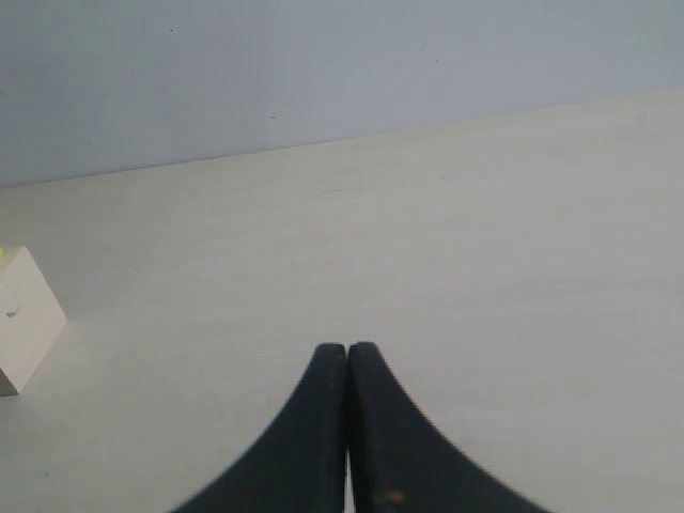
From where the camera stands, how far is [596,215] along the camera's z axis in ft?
1.525

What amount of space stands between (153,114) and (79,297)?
28.5 centimetres

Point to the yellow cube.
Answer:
(3, 253)

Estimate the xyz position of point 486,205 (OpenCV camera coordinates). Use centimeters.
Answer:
(14.0, -2.9, 50.4)

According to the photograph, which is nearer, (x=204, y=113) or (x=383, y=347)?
(x=383, y=347)

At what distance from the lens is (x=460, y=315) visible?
1.262 feet

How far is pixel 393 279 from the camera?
1.415ft

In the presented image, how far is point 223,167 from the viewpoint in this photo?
26.38 inches

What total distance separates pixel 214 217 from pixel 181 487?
31.0 centimetres

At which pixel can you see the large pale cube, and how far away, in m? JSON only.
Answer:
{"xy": [27, 316], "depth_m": 0.400}

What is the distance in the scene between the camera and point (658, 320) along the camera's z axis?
13.94 inches

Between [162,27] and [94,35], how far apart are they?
8.0 cm

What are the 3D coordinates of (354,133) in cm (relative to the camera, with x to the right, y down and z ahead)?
(1.8, -13.6, 69.3)

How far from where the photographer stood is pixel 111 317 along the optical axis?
44.8cm

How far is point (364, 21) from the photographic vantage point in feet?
1.996

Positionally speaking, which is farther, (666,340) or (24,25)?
(24,25)

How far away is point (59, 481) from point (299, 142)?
479 mm

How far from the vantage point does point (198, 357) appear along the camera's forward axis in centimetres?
39.2

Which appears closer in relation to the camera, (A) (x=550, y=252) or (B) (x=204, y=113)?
(A) (x=550, y=252)
